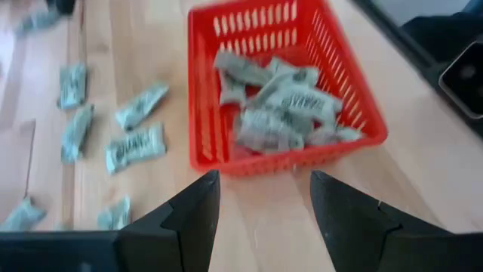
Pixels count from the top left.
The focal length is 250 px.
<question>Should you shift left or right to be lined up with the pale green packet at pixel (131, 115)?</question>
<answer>left</answer>
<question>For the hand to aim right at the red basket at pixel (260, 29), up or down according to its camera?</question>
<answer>up</answer>
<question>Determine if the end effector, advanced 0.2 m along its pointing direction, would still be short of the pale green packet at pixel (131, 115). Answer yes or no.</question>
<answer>No</answer>
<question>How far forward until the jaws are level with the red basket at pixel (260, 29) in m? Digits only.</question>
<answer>0.149</answer>
